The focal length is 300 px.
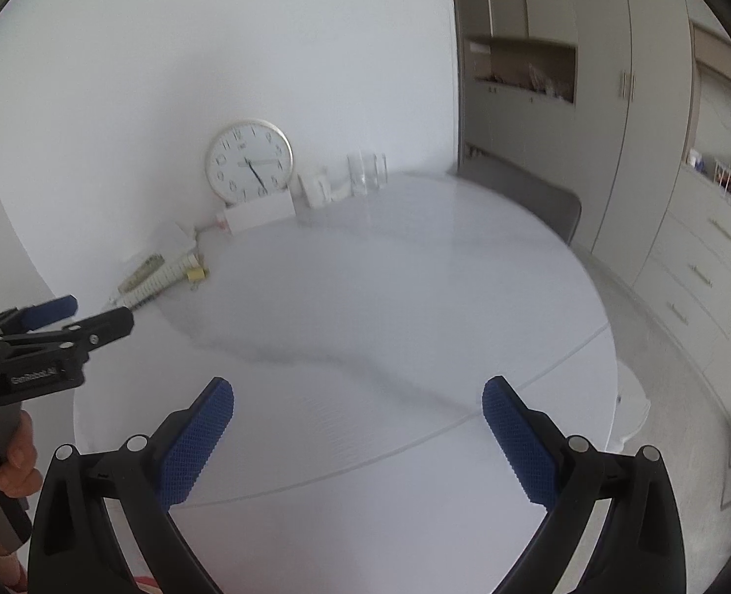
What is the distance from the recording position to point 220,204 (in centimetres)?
82.4

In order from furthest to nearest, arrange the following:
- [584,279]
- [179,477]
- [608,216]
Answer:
[608,216] > [584,279] > [179,477]

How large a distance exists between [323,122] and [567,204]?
730 millimetres

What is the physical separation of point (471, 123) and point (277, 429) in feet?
9.431

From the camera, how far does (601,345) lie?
1.404 feet

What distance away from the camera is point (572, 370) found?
40.7 centimetres

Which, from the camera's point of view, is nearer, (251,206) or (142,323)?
(142,323)

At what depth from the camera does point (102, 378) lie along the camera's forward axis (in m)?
0.459

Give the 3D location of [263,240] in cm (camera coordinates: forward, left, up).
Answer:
(74.9, 26.4, 14.6)

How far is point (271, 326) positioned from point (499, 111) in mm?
2470

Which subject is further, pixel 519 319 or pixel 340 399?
pixel 519 319

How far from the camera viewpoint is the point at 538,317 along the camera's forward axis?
1.626 feet

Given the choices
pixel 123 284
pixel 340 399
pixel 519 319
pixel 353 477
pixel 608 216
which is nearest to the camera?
pixel 353 477

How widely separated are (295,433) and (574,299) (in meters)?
0.572

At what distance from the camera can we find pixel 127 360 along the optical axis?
495 millimetres

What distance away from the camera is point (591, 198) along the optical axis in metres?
1.522

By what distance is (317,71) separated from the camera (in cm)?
67.2

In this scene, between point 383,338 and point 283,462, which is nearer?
point 283,462

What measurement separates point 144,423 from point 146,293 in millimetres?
362

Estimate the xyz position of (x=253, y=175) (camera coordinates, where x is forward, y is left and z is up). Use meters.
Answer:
(0.767, 0.315, 0.343)

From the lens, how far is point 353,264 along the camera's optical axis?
2.114 ft

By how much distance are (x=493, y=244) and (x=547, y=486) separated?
668 millimetres

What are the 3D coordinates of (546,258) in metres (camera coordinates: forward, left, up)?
(0.607, -0.419, 0.087)
